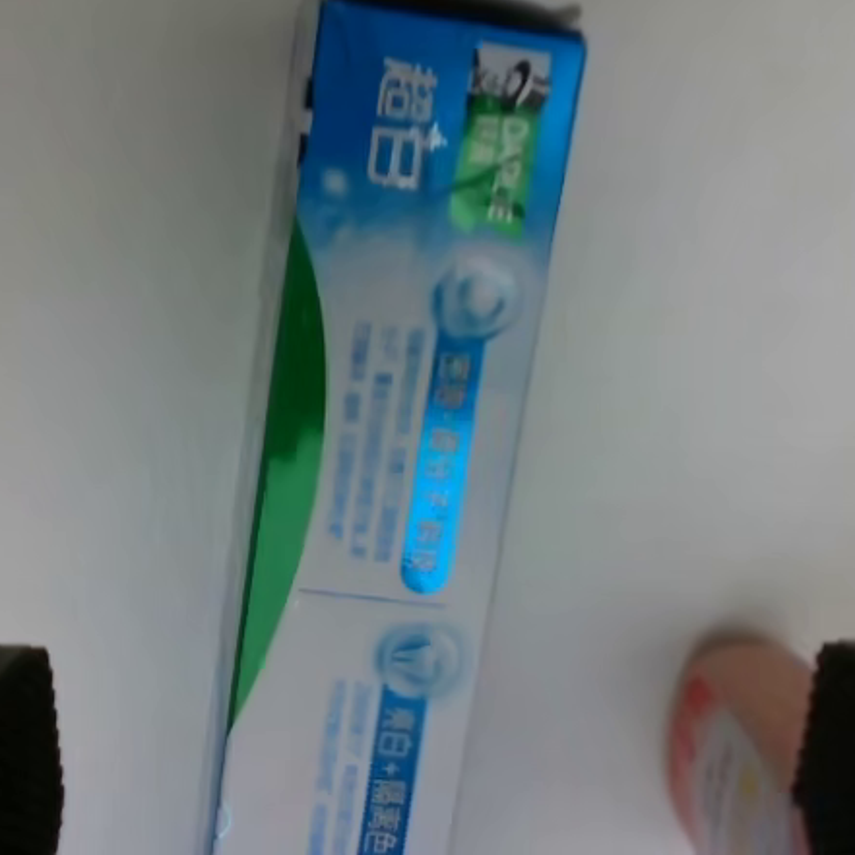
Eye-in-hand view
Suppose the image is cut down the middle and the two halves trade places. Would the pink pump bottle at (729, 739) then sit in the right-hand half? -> no
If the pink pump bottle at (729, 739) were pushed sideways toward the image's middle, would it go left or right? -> left
